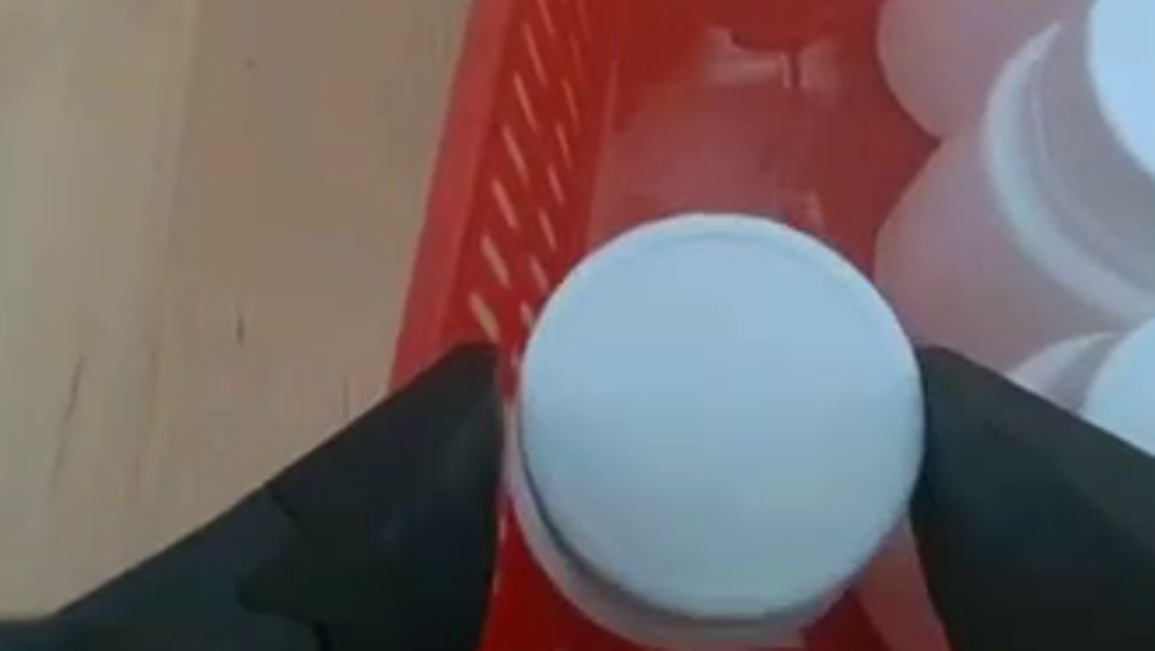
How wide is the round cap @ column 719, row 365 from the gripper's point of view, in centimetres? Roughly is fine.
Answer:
3 centimeters
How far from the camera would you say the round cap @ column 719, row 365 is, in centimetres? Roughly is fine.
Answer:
10 centimeters
